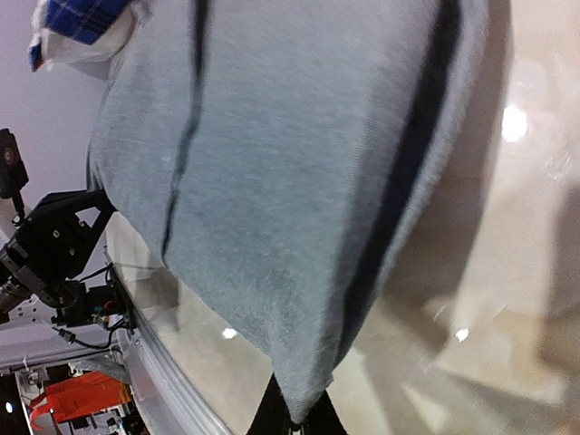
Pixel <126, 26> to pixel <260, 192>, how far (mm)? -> 464
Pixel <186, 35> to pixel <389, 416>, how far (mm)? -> 283
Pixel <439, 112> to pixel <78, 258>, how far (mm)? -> 268
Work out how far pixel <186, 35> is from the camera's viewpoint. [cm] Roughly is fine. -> 21
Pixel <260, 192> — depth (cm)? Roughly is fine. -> 14
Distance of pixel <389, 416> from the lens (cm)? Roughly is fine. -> 11
